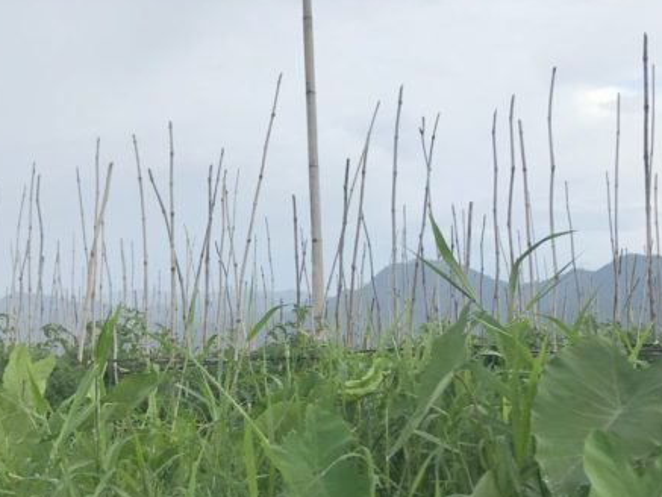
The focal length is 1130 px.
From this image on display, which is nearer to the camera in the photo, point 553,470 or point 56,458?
point 553,470

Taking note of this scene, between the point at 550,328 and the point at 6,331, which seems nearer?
the point at 550,328

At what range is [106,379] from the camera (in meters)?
3.31

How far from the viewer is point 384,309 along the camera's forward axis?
5.88m

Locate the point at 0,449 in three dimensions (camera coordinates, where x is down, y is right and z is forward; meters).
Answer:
(0.35, -0.57, 1.96)

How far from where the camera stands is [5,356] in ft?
12.7

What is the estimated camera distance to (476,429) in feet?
5.23

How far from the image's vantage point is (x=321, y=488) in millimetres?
1488

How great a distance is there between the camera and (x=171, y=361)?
2.43 m

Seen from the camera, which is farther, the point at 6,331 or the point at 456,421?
the point at 6,331

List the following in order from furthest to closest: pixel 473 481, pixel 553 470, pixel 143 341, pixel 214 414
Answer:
pixel 143 341 > pixel 214 414 > pixel 473 481 > pixel 553 470

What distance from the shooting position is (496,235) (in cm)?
509

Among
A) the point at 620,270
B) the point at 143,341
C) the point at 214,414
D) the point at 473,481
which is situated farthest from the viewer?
the point at 620,270

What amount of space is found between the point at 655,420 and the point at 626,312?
363 centimetres

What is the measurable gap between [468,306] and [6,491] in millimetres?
786

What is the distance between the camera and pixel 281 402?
1.80 meters

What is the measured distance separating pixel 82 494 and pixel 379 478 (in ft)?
1.43

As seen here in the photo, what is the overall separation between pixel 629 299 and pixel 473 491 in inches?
138

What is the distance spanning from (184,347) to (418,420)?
965 mm

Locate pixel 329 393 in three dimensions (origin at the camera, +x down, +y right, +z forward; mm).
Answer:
(235, -2, 1834)

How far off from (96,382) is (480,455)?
24.9 inches

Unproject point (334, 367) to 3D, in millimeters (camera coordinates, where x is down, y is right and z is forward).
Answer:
(233, 7, 2213)

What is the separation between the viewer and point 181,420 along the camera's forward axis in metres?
1.95
